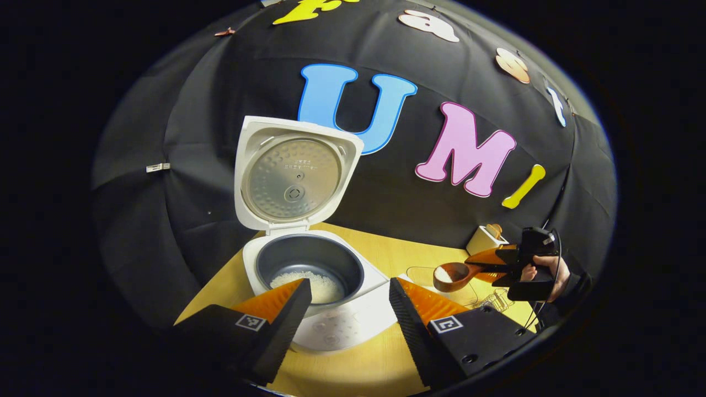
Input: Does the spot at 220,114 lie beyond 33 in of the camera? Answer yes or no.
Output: no
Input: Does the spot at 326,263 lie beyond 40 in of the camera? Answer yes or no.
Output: no
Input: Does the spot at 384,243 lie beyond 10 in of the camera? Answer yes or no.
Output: yes
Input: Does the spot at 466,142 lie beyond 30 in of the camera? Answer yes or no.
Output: no
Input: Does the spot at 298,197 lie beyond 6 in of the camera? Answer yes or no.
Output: yes
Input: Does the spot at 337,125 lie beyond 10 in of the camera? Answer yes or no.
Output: yes
